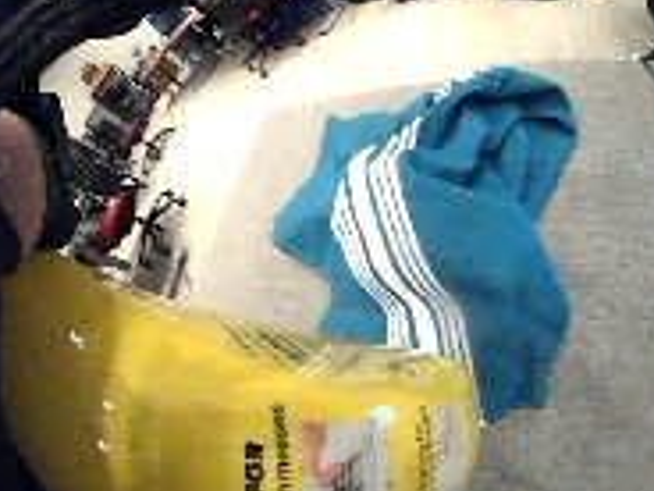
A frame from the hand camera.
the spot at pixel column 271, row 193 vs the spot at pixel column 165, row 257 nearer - the spot at pixel column 271, row 193
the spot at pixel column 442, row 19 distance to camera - 89.0cm
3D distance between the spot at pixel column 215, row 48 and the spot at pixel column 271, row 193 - 424.8cm
